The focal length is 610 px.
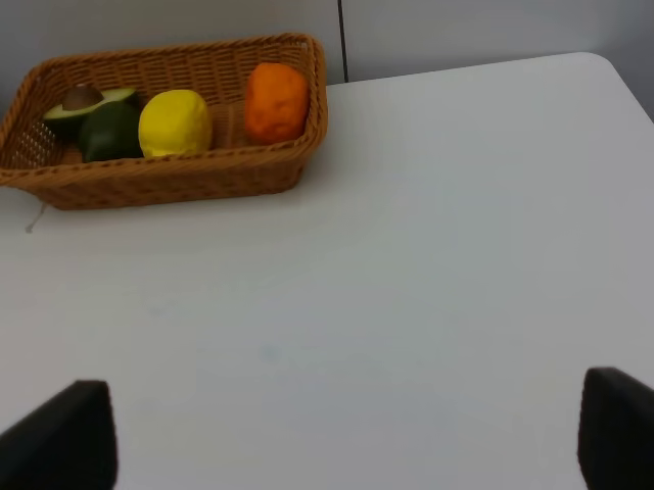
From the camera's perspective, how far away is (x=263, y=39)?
621mm

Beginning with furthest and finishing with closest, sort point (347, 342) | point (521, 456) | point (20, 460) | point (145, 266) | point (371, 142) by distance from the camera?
point (371, 142) → point (145, 266) → point (347, 342) → point (521, 456) → point (20, 460)

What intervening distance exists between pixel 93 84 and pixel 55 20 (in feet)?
0.252

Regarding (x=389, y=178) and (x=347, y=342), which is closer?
(x=347, y=342)

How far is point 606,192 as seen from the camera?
0.519m

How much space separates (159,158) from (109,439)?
0.413 m

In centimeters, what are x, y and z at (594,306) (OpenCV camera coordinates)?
(19.3, 4.1, 44.2)

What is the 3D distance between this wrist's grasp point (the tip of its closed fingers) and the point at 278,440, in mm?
296

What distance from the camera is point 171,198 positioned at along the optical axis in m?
0.558

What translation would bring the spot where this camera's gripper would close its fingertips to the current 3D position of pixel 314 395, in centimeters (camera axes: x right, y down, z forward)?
(-1.1, 6.9, 29.8)

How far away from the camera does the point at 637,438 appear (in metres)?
0.098

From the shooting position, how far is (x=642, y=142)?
557 millimetres

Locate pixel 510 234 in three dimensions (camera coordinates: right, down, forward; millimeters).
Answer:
(150, -12, 498)

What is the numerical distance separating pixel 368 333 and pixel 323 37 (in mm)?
369

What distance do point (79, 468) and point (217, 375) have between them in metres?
0.339

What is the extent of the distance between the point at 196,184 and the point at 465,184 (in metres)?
0.236

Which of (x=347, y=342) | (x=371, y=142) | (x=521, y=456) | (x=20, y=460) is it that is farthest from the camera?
(x=371, y=142)

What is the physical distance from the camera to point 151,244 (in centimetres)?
53.6

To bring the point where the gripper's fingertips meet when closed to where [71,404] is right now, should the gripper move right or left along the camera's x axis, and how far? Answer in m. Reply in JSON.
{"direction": "left", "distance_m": 0.047}

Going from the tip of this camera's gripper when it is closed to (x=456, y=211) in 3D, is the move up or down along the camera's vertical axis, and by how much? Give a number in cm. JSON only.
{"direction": "up", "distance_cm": 6.3}

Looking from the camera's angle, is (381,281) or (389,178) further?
(389,178)

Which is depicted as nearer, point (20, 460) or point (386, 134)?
point (20, 460)

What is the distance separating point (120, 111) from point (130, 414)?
28.2 cm

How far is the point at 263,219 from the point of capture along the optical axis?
1.779 feet

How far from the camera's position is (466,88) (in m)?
0.647

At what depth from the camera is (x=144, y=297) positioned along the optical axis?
0.495 metres

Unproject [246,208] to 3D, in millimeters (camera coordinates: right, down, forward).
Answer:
(-70, -37, 555)
